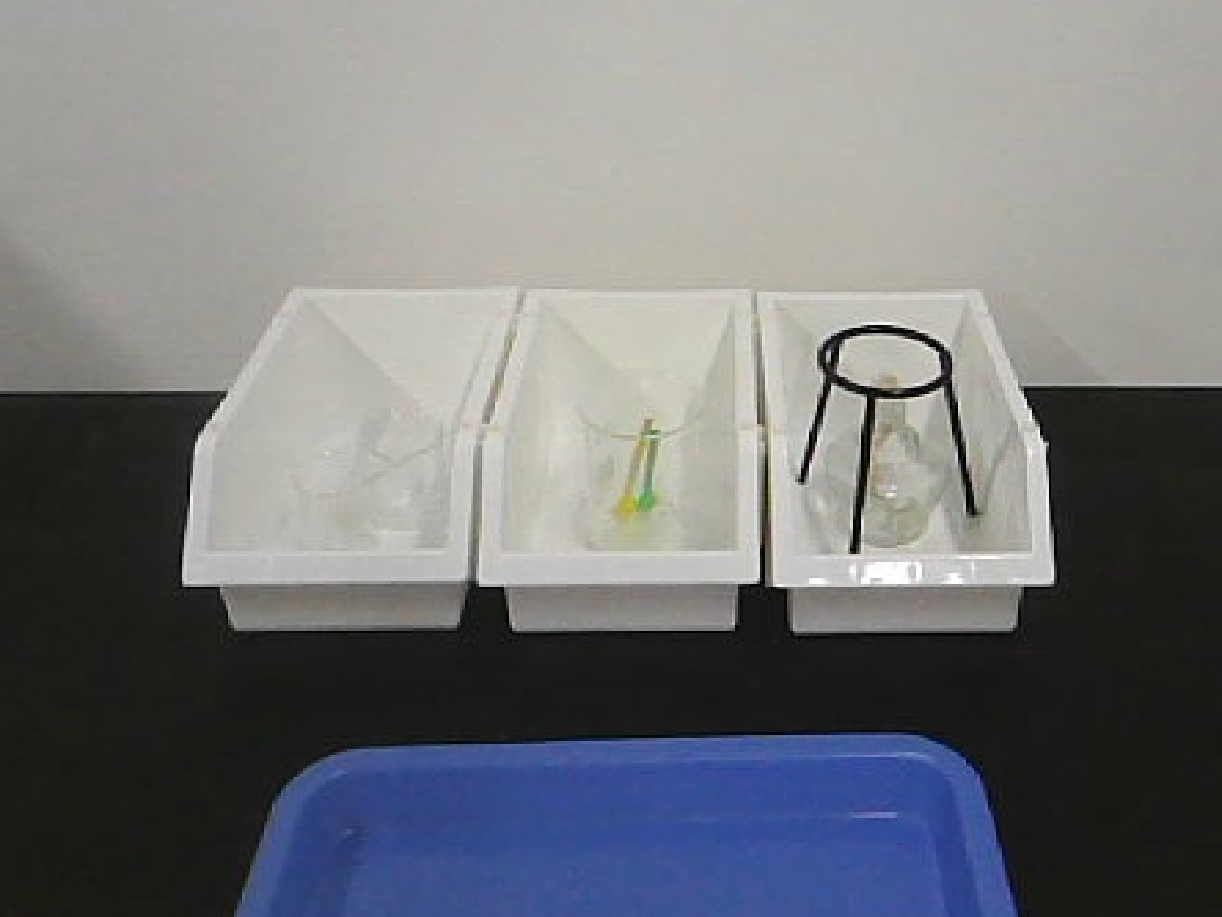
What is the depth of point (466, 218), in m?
0.964
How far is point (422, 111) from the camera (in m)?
0.929
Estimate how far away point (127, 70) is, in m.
0.927
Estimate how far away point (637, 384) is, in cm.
93.8
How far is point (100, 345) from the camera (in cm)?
101.2
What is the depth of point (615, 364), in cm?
93.5
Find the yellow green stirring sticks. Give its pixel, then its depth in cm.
(639, 494), 85.6 cm
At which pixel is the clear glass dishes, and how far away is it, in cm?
(378, 491), 86.3 cm
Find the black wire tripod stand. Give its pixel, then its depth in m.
(829, 373), 0.933 m
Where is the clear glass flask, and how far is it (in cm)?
(898, 458), 85.1 cm
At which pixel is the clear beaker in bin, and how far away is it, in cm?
(634, 488), 86.1 cm
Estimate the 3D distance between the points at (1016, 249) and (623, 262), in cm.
28.4
